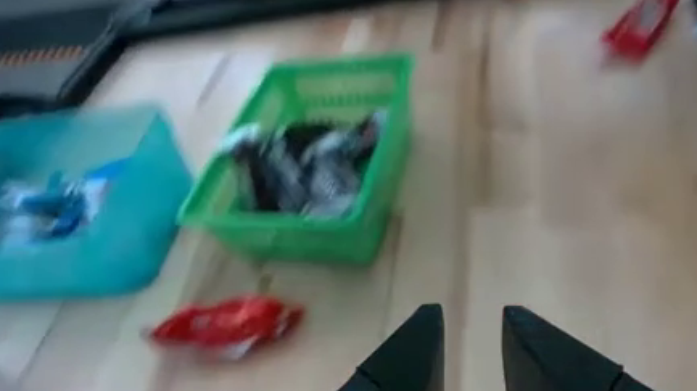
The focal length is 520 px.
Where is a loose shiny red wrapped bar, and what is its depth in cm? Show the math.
Location: (229, 324)
Edges: (158, 342), (303, 313)
Span in pixels = √((303 - 158)² + (342 - 313)²) = 148 px
True span ≈ 8.0 cm
Distance from the camera = focal length · true span / span in pixels = 520 · 8.0 / 148 = 28.1 cm
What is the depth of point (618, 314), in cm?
26.4
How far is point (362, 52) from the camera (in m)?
0.475
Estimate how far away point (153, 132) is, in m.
0.348
